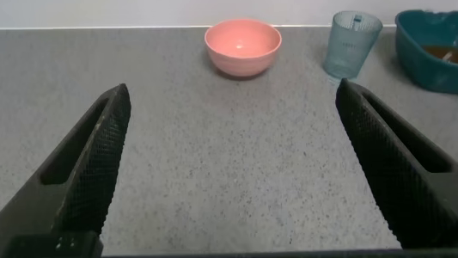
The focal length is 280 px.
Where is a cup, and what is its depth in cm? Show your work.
Position in the image: (352, 43)
Edges: (339, 78), (361, 12)
Apparent span = sqrt((361 - 339)^2 + (78 - 12)^2) = 70 px
True span: about 13.2 cm
Depth = focal length * true span / apparent span = 280 * 13.2 / 70 = 52.8 cm
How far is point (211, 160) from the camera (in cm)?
41.8
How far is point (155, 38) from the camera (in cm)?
69.1
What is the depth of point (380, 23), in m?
0.499
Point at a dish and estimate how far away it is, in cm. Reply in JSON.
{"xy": [450, 51], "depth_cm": 59.5}
